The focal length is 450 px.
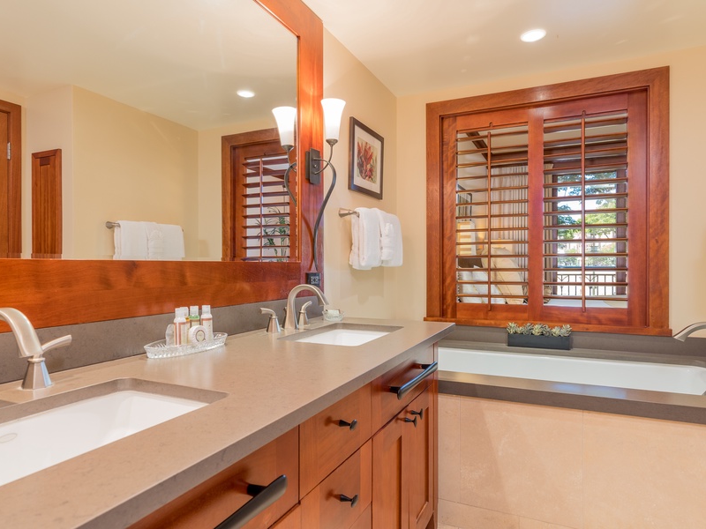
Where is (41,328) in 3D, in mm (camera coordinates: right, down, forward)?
(-711, 146, 1024)

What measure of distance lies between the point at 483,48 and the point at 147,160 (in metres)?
2.04

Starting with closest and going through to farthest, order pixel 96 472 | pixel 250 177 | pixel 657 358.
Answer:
pixel 96 472 → pixel 250 177 → pixel 657 358

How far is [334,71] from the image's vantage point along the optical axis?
2.39 meters

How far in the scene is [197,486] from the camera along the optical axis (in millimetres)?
624

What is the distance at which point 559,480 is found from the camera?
6.00ft

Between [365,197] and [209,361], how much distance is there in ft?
5.92

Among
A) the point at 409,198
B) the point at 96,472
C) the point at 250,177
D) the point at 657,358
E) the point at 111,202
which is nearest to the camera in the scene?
the point at 96,472

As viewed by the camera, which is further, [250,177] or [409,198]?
[409,198]

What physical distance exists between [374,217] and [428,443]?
48.8 inches

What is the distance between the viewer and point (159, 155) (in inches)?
54.2

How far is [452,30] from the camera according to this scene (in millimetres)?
2346

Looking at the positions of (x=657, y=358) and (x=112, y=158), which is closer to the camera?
(x=112, y=158)

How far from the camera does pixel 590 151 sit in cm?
279

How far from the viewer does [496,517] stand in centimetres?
193

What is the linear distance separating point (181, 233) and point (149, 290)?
232 mm

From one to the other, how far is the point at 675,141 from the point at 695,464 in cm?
187

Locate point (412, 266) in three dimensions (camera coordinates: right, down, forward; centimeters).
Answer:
(44, 2, 329)

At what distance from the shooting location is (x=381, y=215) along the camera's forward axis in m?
2.60

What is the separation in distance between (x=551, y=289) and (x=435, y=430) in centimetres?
150

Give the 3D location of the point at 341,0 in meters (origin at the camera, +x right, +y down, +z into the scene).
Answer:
(-0.05, -1.22, 2.06)

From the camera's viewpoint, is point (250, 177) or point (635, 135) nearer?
point (250, 177)

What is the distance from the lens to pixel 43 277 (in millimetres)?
1038
